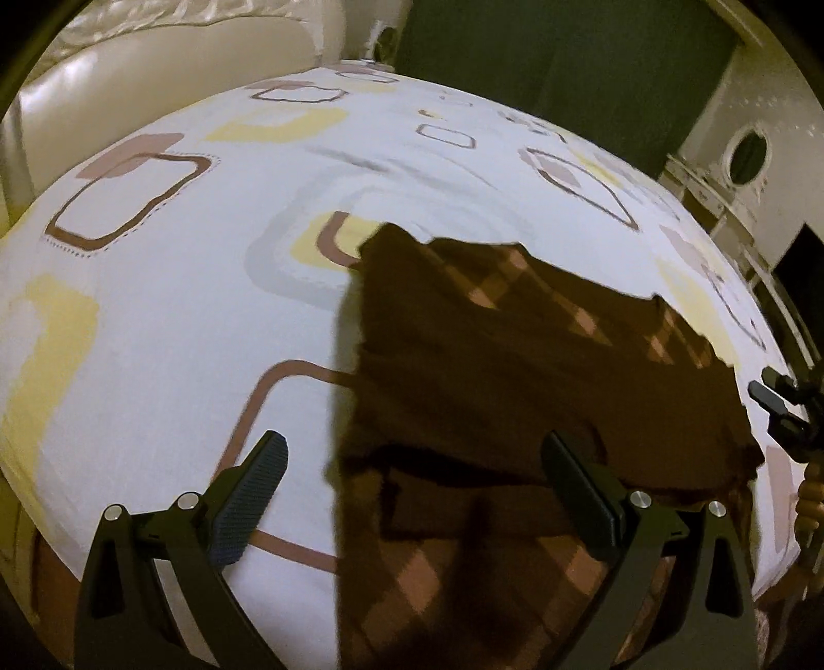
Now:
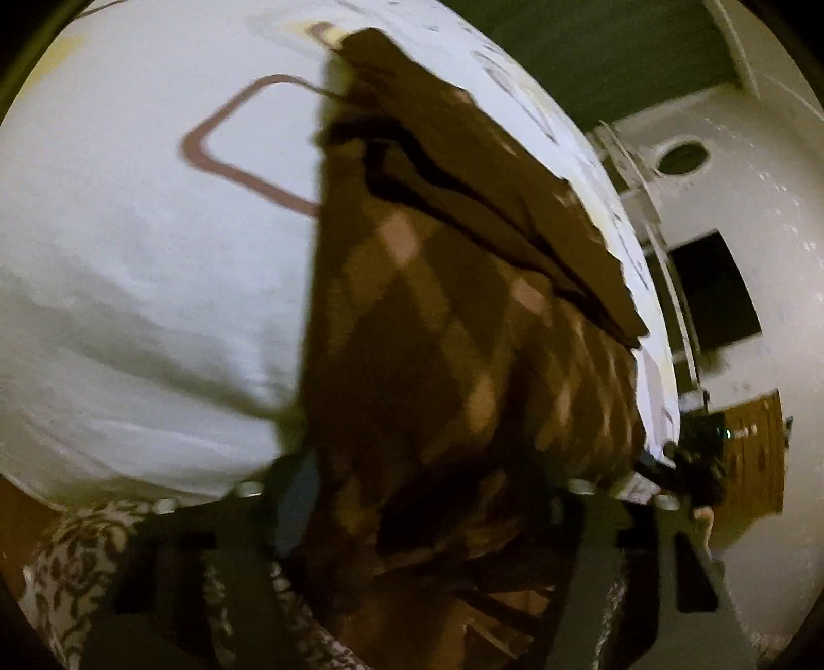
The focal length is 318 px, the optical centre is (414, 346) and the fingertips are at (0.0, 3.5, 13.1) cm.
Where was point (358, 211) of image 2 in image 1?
[376, 563]
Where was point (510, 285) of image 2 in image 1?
[566, 564]
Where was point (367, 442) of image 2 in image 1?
out of view
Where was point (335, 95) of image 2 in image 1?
[348, 375]
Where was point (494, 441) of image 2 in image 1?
out of view
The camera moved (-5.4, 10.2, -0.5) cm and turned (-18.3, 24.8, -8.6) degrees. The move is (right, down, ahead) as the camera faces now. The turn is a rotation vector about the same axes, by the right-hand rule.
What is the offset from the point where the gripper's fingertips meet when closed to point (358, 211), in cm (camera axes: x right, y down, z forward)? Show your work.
In image 1: (376, 563)
Lens distortion: too large to triangulate
Estimated depth: about 11.6 cm
Right of the camera: about -2.2 cm
Down from the camera: about -5.3 cm
From the fingertips = (right, down, depth) - fingertips = (-2.2, -5.3, 11.6) - (0.0, 3.5, 13.1) = (-2.2, -8.8, -1.5) cm
Between the fingers? no
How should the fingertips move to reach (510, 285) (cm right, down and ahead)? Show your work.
In image 1: (566, 564)
Lens distortion: too large to triangulate
Estimated depth: about 16.6 cm
Right of the camera: about 5.2 cm
Down from the camera: about -3.3 cm
From the fingertips = (right, down, depth) - fingertips = (5.2, -3.3, 16.6) - (0.0, 3.5, 13.1) = (5.2, -6.8, 3.5) cm
Between the fingers? no
